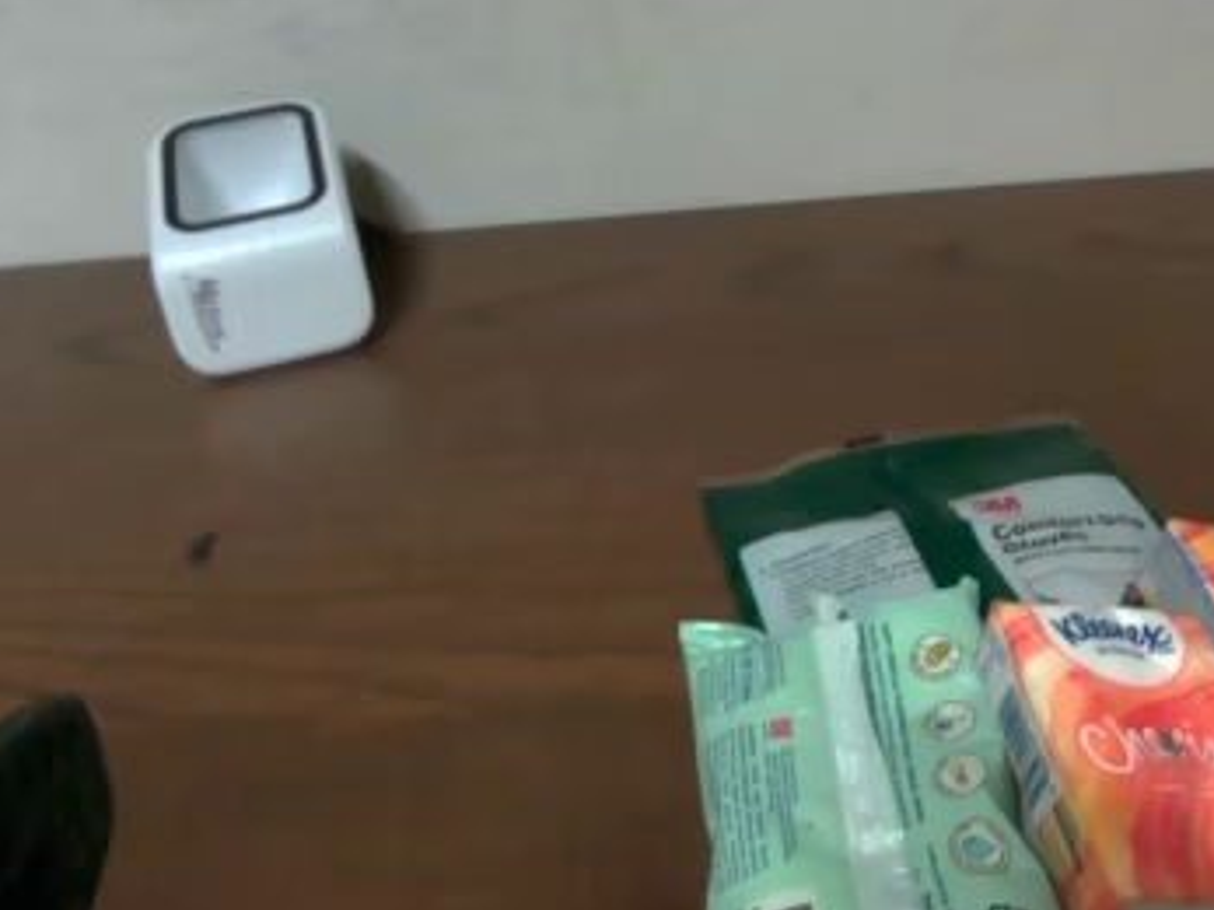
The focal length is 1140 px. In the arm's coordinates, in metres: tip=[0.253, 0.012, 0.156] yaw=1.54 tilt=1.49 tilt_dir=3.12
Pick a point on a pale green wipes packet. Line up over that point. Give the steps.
Pale green wipes packet: at (883, 901)
Where the gripper would land: below the image
Offset right in the image ≈ 0.029 m
Offset up in the image ≈ 0.086 m
Image right, in the arm's axes = (cos(yaw), sin(yaw)) = (cos(1.54), sin(1.54)) = (0.031, 1.000)
Image up, in the arm's axes = (-sin(yaw), cos(yaw)) = (-1.000, 0.031)
Move = offset right · image right + offset up · image up = 0.029 · (0.031, 1.000) + 0.086 · (-1.000, 0.031) = (-0.085, 0.032) m
New position = tip + move = (0.253, 0.012) + (-0.085, 0.032) = (0.168, 0.044) m
Length of the move = √((-0.085)² + 0.032²) = 0.091 m
Already lined up (within 0.02 m)? 0.091 ≥ 0.02, so no
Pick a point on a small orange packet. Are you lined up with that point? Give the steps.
Small orange packet: at (1124, 708)
Where the gripper would land: below the image
Offset right in the image ≈ 0.088 m
Offset up in the image ≈ 0.114 m
Image right, in the arm's axes = (cos(yaw), sin(yaw)) = (cos(1.54), sin(1.54)) = (0.031, 1.000)
Image up, in the arm's axes = (-sin(yaw), cos(yaw)) = (-1.000, 0.031)
Move = offset right · image right + offset up · image up = 0.088 · (0.031, 1.000) + 0.114 · (-1.000, 0.031) = (-0.111, 0.092) m
New position = tip + move = (0.253, 0.012) + (-0.111, 0.092) = (0.142, 0.104) m
Length of the move = √((-0.111)² + 0.092²) = 0.144 m
Lined up (within 0.02 m)? 0.144 ≥ 0.02, so no
